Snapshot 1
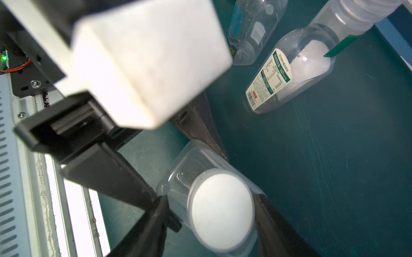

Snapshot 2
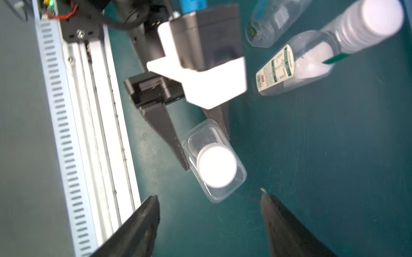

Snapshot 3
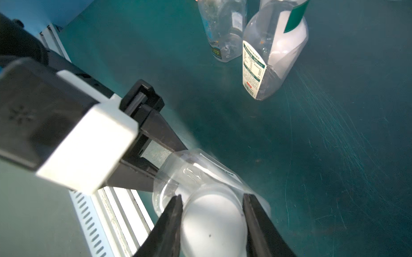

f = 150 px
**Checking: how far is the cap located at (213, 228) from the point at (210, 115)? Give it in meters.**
Around 0.225 m.

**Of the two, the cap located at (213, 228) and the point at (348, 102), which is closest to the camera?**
The cap located at (213, 228).

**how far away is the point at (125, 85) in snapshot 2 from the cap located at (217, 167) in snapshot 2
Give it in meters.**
Around 0.107 m.

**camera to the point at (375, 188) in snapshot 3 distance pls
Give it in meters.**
Around 0.225 m.

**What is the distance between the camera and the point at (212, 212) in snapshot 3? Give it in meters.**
Around 0.085 m.

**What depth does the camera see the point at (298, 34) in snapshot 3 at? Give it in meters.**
Around 0.151 m.

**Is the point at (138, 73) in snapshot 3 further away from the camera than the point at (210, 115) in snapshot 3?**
Yes.

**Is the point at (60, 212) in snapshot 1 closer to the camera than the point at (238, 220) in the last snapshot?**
No.

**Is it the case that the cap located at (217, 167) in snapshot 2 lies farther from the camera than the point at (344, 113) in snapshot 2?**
No.

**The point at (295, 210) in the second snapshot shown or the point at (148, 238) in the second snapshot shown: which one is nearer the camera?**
The point at (148, 238) in the second snapshot shown.

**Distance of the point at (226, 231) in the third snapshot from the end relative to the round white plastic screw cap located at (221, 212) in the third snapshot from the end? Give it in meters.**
Around 0.009 m.

